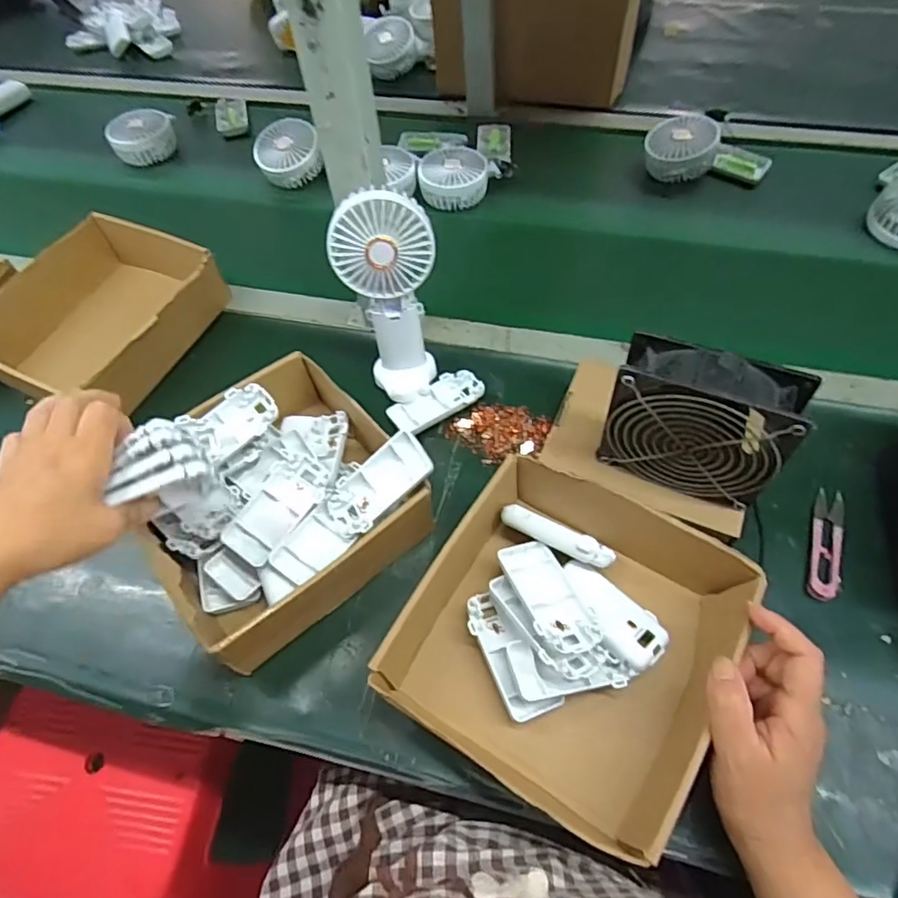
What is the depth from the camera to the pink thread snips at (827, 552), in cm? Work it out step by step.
Edges: (835, 491), (826, 602)
Physical size parallel to the image plane: about 9.2 cm
Size in pixels = sqrt((835 - 826)^2 + (602 - 491)^2) = 111 px
Focal length: about 560 px
Distance from the camera = focal length * physical size / size in pixels = 560 * 9.2 / 111 = 46.4 cm
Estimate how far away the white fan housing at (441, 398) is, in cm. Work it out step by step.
Edges: (396, 427), (477, 377)
Physical size parallel to the image plane: about 9.5 cm
Size in pixels = sqrt((477 - 396)^2 + (427 - 377)^2) = 95 px
Distance from the camera = focal length * physical size / size in pixels = 560 * 9.5 / 95 = 56.0 cm
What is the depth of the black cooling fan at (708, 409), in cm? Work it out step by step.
Edges: (613, 385), (807, 435)
Physical size parallel to the image plane: about 14.6 cm
Size in pixels = sqrt((807 - 613)^2 + (435 - 385)^2) = 200 px
Distance from the camera = focal length * physical size / size in pixels = 560 * 14.6 / 200 = 40.9 cm
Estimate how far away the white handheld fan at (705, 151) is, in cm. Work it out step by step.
Edges: (644, 155), (770, 159)
Physical size parallel to the image plane: about 16.7 cm
Size in pixels = sqrt((770 - 644)^2 + (159 - 155)^2) = 126 px
Distance from the camera = focal length * physical size / size in pixels = 560 * 16.7 / 126 = 74.2 cm
